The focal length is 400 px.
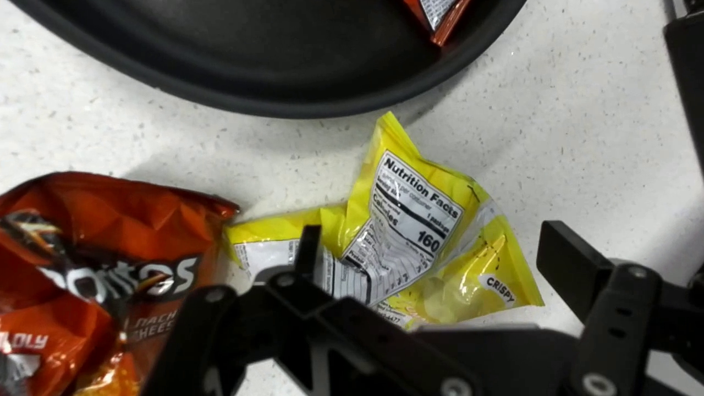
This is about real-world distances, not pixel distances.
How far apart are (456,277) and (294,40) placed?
14.9 centimetres

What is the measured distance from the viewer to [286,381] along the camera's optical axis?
24.7cm

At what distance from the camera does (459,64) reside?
0.619 feet

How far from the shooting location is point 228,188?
0.22 metres

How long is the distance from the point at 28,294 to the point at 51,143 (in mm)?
71

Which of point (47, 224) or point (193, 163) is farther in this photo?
point (193, 163)

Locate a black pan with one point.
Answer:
(263,93)

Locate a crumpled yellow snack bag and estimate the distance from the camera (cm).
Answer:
(410, 220), 18.3 cm

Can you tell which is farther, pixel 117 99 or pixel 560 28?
pixel 560 28

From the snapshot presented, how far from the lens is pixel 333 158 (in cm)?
23.8

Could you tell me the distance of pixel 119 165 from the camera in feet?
0.65

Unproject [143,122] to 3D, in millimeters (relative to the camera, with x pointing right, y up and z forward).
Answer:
(-106, 35, 200)

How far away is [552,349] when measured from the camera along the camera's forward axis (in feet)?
0.28

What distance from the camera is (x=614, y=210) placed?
12.89 inches

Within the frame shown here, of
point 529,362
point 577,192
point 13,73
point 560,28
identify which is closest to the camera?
point 529,362

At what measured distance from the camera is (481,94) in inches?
10.55

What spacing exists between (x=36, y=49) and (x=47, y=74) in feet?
0.04

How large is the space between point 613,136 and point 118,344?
0.35 meters

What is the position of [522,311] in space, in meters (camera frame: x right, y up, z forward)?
(0.131, -0.093, 0.315)
